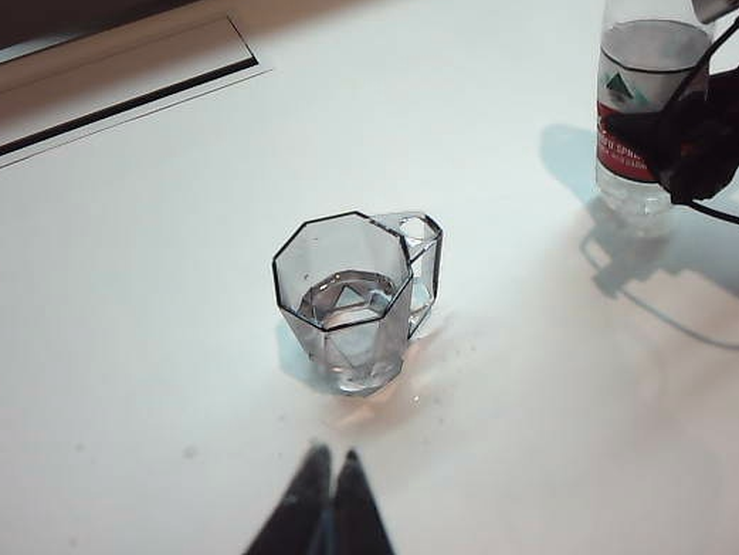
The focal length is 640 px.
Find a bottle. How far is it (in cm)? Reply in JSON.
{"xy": [656, 40], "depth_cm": 37.7}
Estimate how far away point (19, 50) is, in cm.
67.7
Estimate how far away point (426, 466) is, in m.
0.393
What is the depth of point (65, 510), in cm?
38.8
